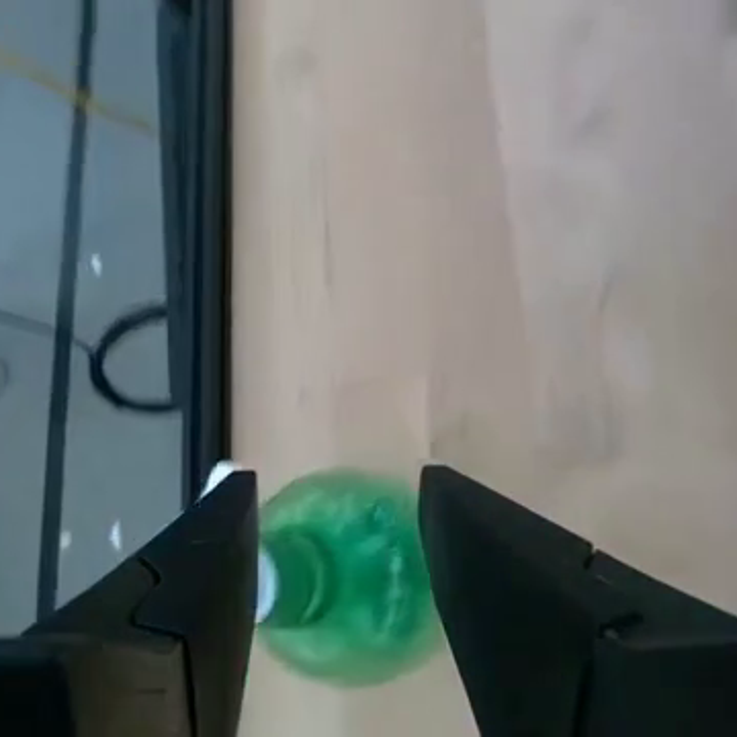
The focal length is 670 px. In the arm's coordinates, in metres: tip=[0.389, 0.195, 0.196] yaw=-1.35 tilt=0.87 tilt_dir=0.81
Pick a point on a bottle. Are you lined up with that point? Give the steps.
Bottle: at (340, 584)
Where the gripper would land if it went straight down: (569, 556)
Error right in the image ≈ -0.067 m
Error up in the image ≈ -0.011 m
Image right, in the arm's axes = (cos(yaw), sin(yaw)) = (cos(-1.35), sin(-1.35)) = (0.219, -0.976)
Image up, in the arm's axes = (-sin(yaw), cos(yaw)) = (0.976, 0.219)
Move = error right × image right + error up × image up = -0.067 × (0.219, -0.976) + (-0.011) × (0.976, 0.219) = (-0.025, 0.063) m
Target = tip + move = (0.389, 0.195) + (-0.025, 0.063) = (0.364, 0.258) m
Distance to move = √((-0.025)² + 0.063²) = 0.068 m
Lined up (within 0.02 m)? 0.068 ≥ 0.02, so no
